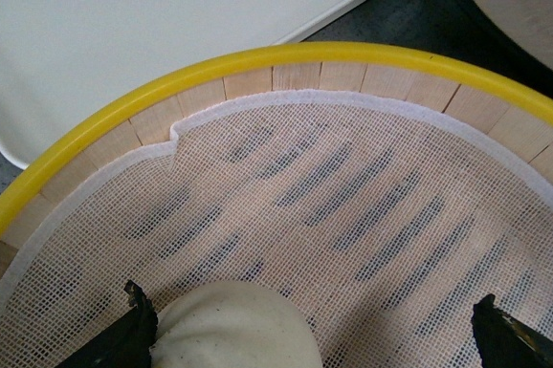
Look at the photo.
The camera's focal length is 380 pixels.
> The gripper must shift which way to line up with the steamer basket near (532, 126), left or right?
In the photo, the steamer basket near (532, 126) is found to the right of the gripper.
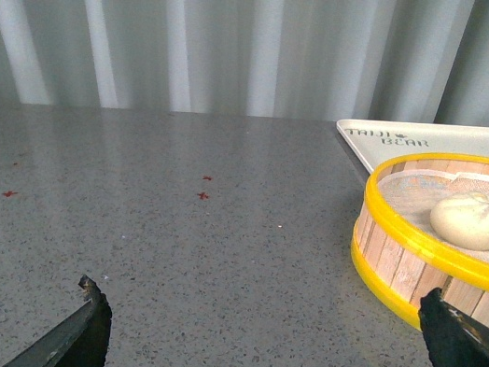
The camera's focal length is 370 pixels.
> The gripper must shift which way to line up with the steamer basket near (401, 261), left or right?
In the photo, the steamer basket near (401, 261) is found to the right of the gripper.
